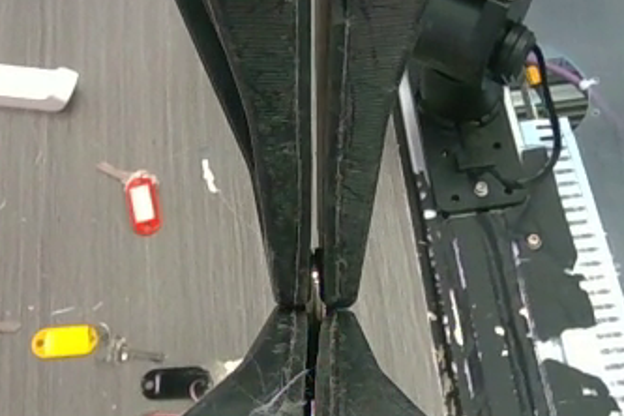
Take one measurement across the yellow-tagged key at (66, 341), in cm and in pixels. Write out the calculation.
Real size ≈ 5.0 cm
Edges: (32, 345), (99, 339)
Size in pixels = √((99 − 32)² + (345 − 339)²) = 67 px
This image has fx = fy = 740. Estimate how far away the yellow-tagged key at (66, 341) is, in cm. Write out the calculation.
Depth = focal length × real size / size in pixels = 740 × 5.0 / 67 = 55.2 cm
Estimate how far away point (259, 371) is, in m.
0.105
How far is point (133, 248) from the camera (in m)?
0.560
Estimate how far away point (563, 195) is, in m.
0.552
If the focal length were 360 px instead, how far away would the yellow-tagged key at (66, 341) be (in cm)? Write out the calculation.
Depth = focal length × real size / size in pixels = 360 × 5.0 / 67 = 26.9 cm
